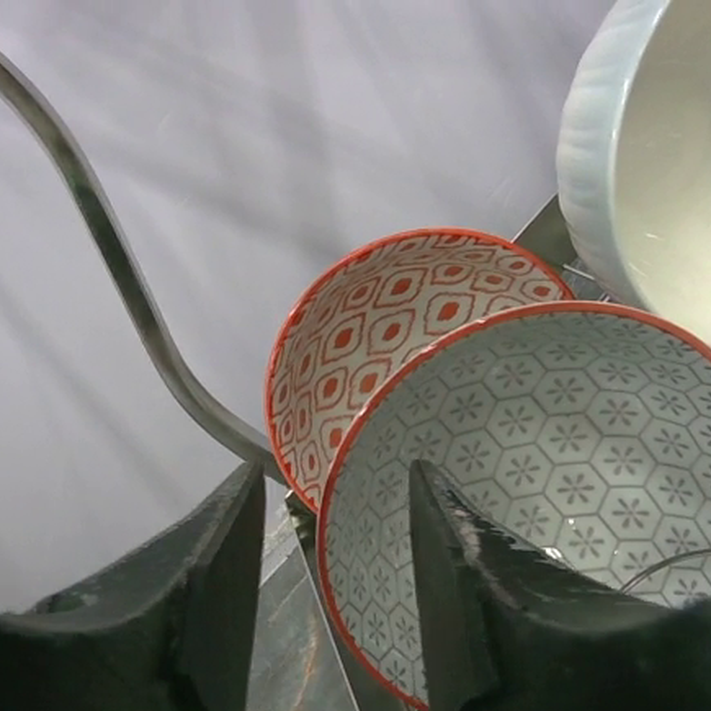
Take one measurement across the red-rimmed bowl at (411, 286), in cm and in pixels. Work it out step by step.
Physical size: about 10.2 cm
Opposite edges: (270, 433), (504, 239)
Size in pixels = sqrt((504 - 270)^2 + (433 - 239)^2) = 304 px
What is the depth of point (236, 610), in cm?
10.0
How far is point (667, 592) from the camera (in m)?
0.18
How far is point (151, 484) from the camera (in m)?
0.37
